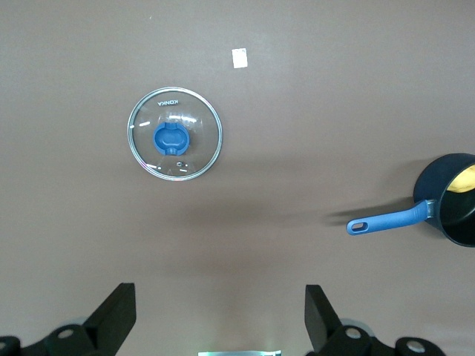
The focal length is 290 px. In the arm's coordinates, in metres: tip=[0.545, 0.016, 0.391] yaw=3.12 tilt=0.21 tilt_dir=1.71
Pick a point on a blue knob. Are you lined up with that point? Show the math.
Blue knob: at (171, 135)
Where the gripper would land: (227, 153)
Gap right in the picture ≈ -0.091 m
Gap up in the picture ≈ 0.042 m
Picture right, in the arm's axes = (cos(yaw), sin(yaw)) = (cos(3.12), sin(3.12)) = (-1.000, 0.022)
Picture up, in the arm's axes = (-sin(yaw), cos(yaw)) = (-0.022, -1.000)
Move = gap right × picture right + gap up × picture up = -0.091 × (-1.000, 0.022) + 0.042 × (-0.022, -1.000) = (0.090, -0.044) m
New position = tip + move = (0.545, 0.016) + (0.090, -0.044) = (0.635, -0.028) m
Distance to move = √(0.090² + (-0.044)²) = 0.100 m
Lined up (within 0.02 m)? 0.100 ≥ 0.02, so no
